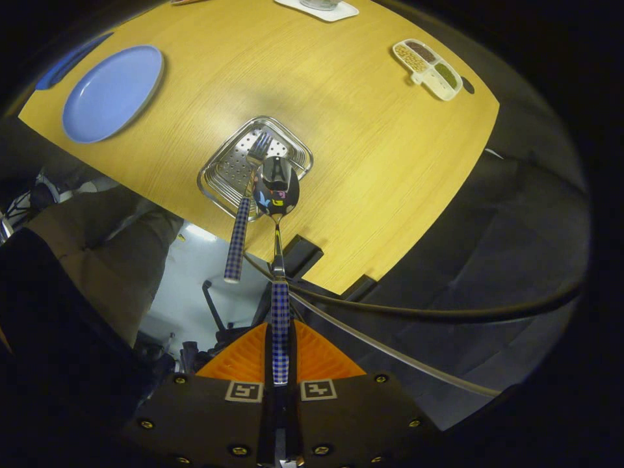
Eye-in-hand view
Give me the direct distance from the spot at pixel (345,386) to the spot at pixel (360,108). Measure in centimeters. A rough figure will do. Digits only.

34

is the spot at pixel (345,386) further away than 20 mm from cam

yes

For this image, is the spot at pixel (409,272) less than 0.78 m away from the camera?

yes

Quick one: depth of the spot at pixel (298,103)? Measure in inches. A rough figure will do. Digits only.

9

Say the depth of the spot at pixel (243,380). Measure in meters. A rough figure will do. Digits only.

0.07

